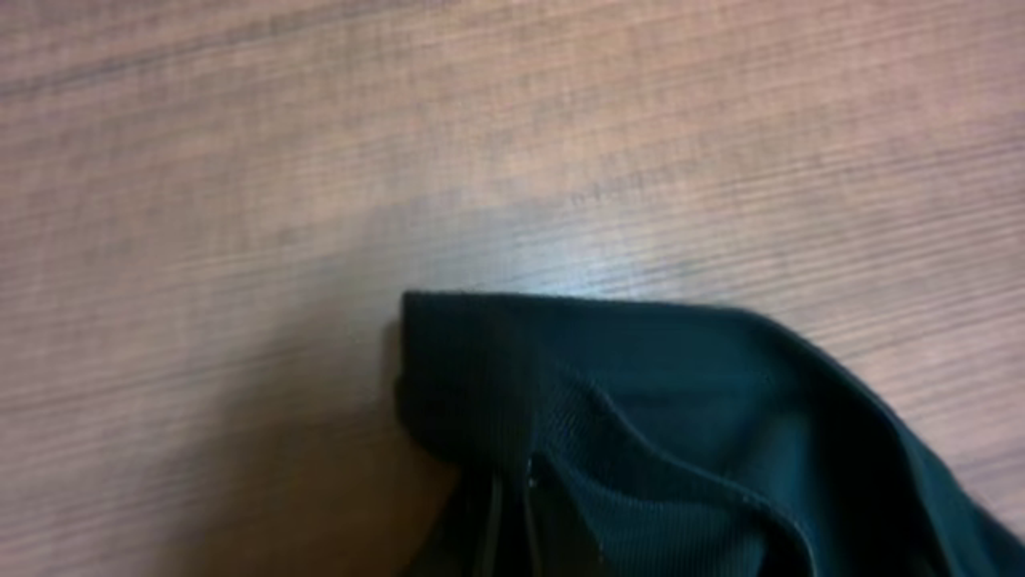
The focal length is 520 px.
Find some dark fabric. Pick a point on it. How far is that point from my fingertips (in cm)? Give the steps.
Where the fingertips would meet: pixel (509, 474), depth ≈ 9.5 cm
Dark fabric: pixel (689, 451), depth ≈ 10.9 cm
Forward = object depth - fingertip depth = 10.9 - 9.5 = 1.4 cm
Right of the fingertips ≈ 3.8 cm
Down from the fingertips ≈ 0.0 cm
Distance = √(forward² + right² + down²) = √(1.4² + 3.8² + 0.0²) = 4.0 cm
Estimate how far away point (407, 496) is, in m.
0.102
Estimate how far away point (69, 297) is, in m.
0.108
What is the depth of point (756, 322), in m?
0.116
